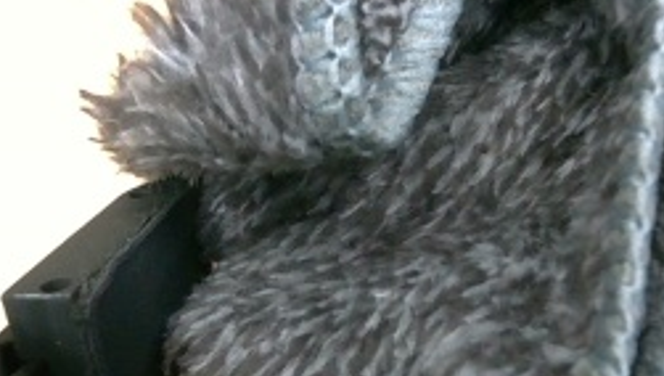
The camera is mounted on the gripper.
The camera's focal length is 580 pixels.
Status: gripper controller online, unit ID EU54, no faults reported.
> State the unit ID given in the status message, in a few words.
EU54
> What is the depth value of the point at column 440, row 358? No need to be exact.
Around 58 millimetres.
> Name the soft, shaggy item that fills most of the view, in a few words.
fuzzy grey fabric
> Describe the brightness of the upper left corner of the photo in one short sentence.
The upper left corner is very bright and looks washed out.
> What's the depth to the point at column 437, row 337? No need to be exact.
Around 60 millimetres.
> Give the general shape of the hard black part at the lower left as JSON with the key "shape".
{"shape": "blocky"}
